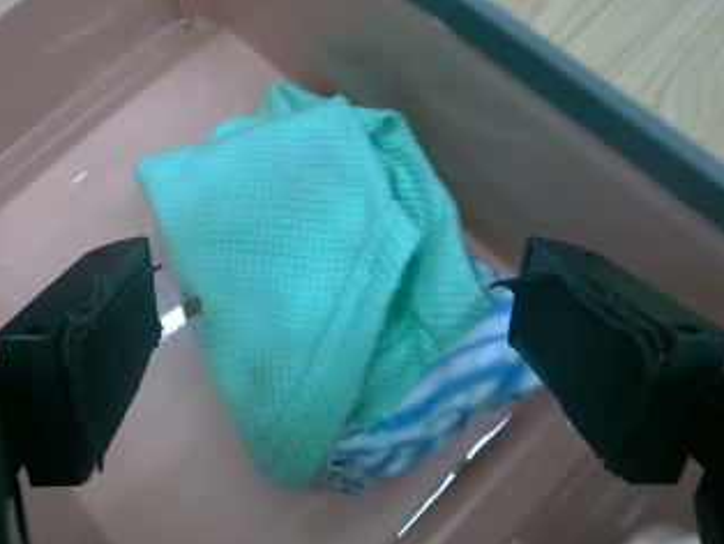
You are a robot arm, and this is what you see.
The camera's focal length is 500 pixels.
Operator: When the blue-striped white cloth at [480, 376] is moved to the green cloth at [305, 210], is the motion up or down in the image?
a. down
b. up
Robot: b.
Operator: Is the width of the green cloth at [305, 210] smaller than 0.1 m?
a. No
b. Yes
Robot: b.
Operator: right or left: where does the blue-striped white cloth at [480, 376] have to go to get to the green cloth at [305, 210]?
a. right
b. left
Robot: b.
